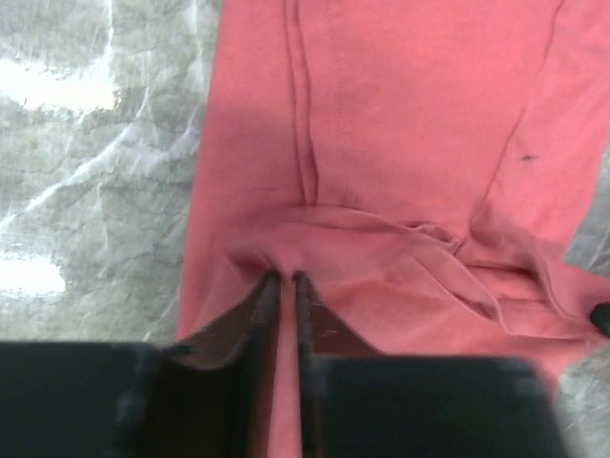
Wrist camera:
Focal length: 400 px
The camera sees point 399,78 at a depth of 0.198 metres.
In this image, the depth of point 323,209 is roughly 0.194 metres.
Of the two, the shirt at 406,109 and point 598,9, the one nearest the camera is the shirt at 406,109.
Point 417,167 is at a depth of 0.211 metres.
